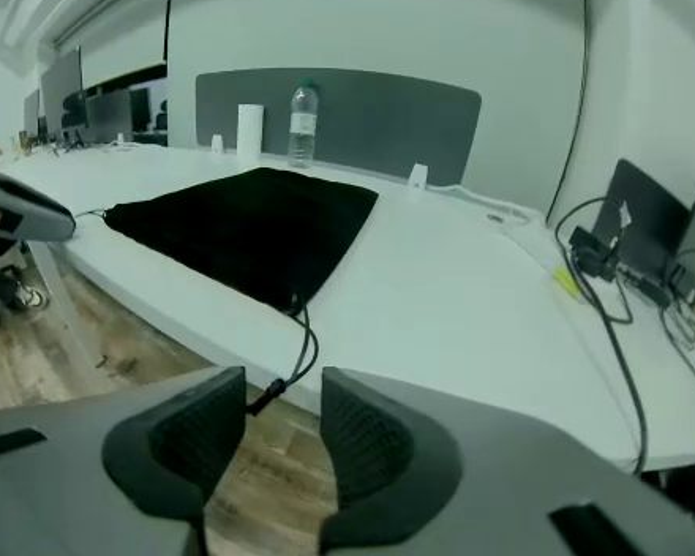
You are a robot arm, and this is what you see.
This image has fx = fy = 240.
The distance from the camera to the spot at pixel (302, 81) is 17.8 in.
The distance from the camera to the spot at pixel (493, 286) is 9.6 in.
The distance from the camera to the spot at pixel (120, 217) is 6.9 in.
The distance from the camera to the spot at pixel (141, 136) is 57.3 in.
